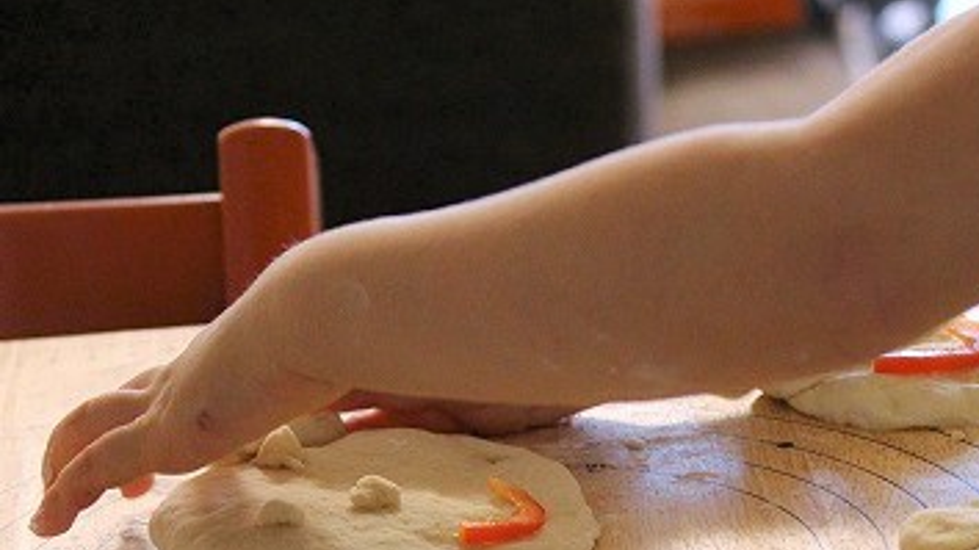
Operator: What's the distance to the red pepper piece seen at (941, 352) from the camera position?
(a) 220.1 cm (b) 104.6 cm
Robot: b
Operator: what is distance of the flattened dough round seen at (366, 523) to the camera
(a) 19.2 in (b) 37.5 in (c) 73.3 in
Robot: b
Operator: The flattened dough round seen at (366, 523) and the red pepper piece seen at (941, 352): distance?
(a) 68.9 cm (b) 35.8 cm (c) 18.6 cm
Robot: c
